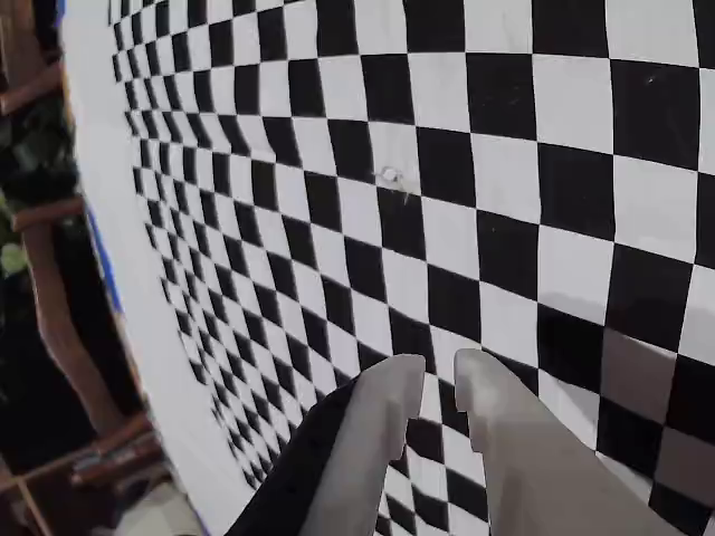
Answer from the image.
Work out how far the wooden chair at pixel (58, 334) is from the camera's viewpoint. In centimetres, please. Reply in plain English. Along the camera's viewing axis, the wooden chair at pixel (58, 334) is 73.3 cm out.
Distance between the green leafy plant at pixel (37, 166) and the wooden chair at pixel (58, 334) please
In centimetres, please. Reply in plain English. The green leafy plant at pixel (37, 166) and the wooden chair at pixel (58, 334) are 31.8 cm apart.
